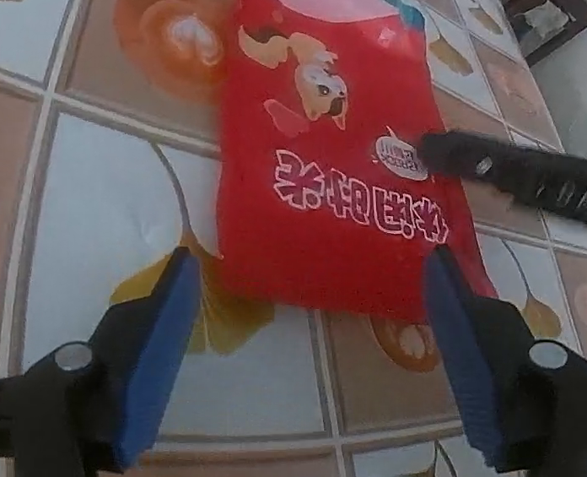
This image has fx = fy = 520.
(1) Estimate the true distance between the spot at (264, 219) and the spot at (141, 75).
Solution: about 66mm
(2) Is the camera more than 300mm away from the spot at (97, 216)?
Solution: nope
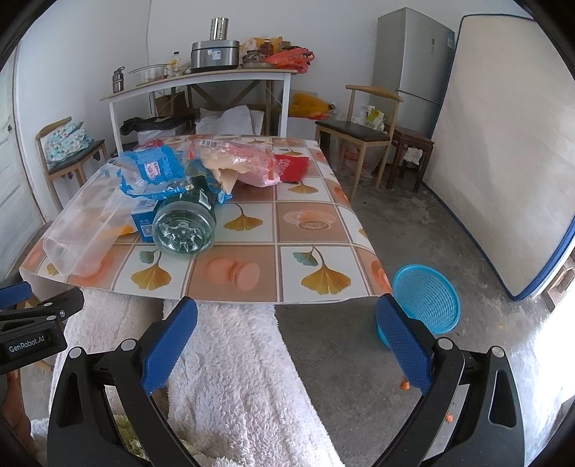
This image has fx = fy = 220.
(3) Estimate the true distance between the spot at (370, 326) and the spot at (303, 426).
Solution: about 645mm
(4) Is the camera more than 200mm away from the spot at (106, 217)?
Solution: yep
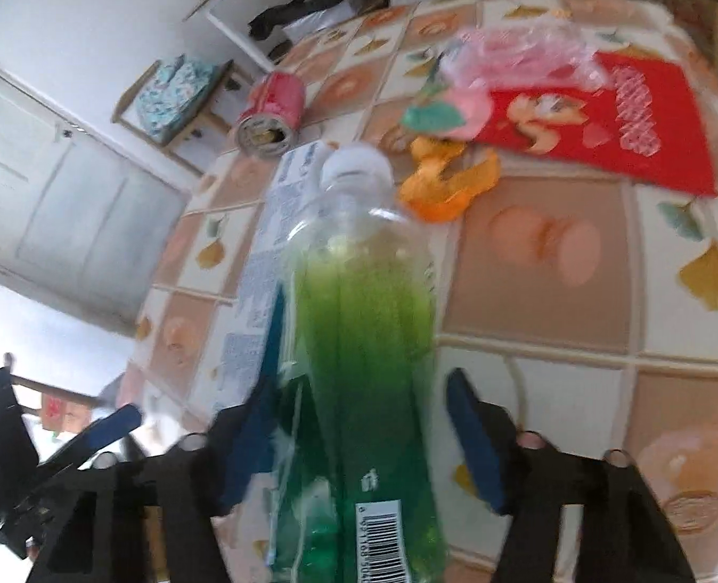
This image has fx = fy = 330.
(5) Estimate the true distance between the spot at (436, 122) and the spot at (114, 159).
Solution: about 1775mm
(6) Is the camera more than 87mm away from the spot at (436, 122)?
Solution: yep
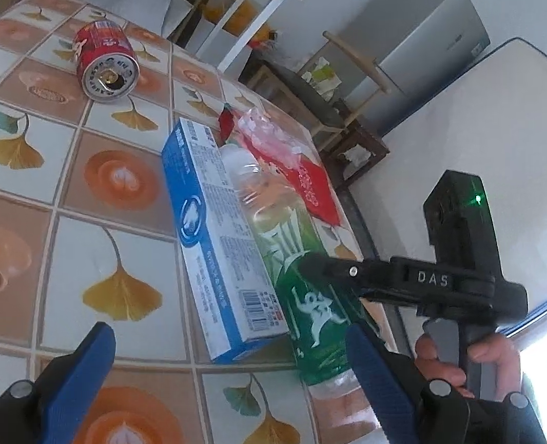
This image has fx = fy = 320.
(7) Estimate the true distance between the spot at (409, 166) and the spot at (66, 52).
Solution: about 1929mm
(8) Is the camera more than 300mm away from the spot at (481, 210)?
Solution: nope
